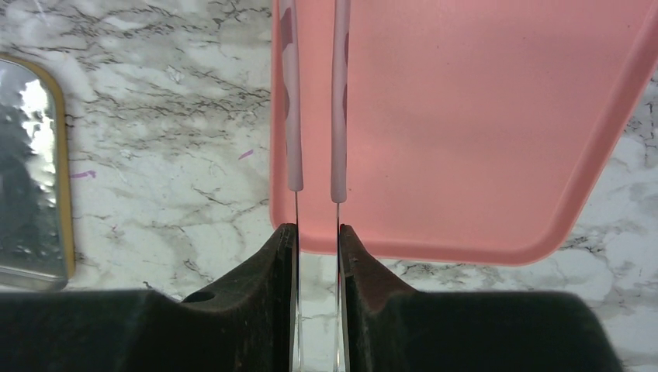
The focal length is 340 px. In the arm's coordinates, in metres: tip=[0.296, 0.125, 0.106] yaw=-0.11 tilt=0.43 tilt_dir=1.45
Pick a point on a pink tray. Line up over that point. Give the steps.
Pink tray: at (496, 84)
Where the gripper would land: (322, 159)
Gap right in the picture ≈ 0.108 m
Gap up in the picture ≈ 0.049 m
Picture right, in the arm's axes = (cos(yaw), sin(yaw)) = (cos(-0.11), sin(-0.11)) = (0.994, -0.110)
Picture up, in the arm's axes = (-sin(yaw), cos(yaw)) = (0.110, 0.994)
Move = gap right × picture right + gap up × picture up = 0.108 × (0.994, -0.110) + 0.049 × (0.110, 0.994) = (0.113, 0.037) m
Goal = tip + move = (0.296, 0.125) + (0.113, 0.037) = (0.409, 0.162) m
Length of the move = √(0.113² + 0.037²) = 0.119 m
Lined up before moving (within 0.02 m)? 0.119 ≥ 0.02, so no
